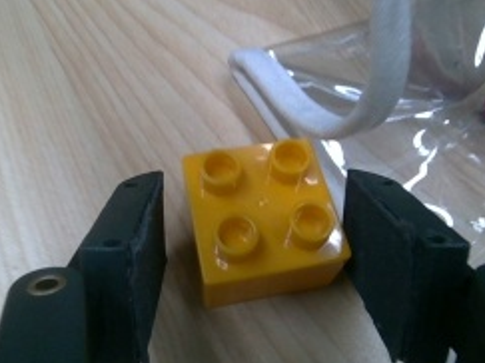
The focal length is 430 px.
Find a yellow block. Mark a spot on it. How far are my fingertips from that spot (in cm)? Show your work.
Where the fingertips would meet: pixel (253, 207), depth: about 11.2 cm
Yellow block: pixel (270, 240), depth: about 9.1 cm
Ahead = object depth - fingertip depth = 9.1 - 11.2 = -2.1 cm
Right of the fingertips: about 0.2 cm
Down from the fingertips: about 0.5 cm
Straight-line distance = sqrt(ahead^2 + right^2 + down^2) = sqrt((-2.1)^2 + 0.2^2 + 0.5^2) = 2.2 cm
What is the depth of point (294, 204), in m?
0.09
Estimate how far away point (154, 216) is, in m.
0.08
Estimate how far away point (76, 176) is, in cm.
12.0
